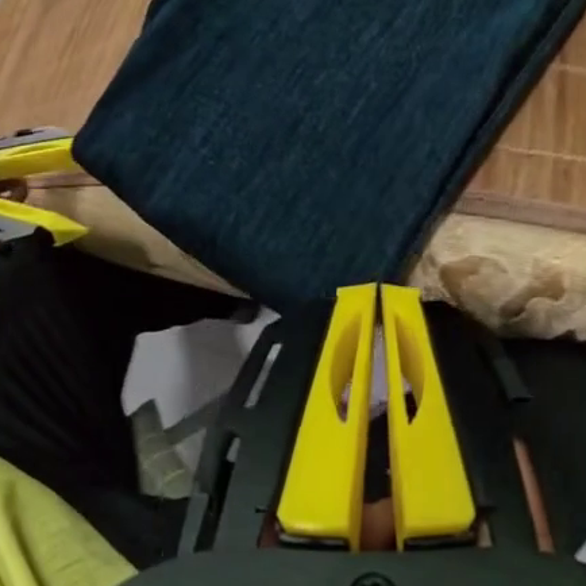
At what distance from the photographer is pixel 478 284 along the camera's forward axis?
242mm

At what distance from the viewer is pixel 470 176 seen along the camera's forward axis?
23.2 centimetres

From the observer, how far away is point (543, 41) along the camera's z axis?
0.197 meters

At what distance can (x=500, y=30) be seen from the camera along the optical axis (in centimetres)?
20.4
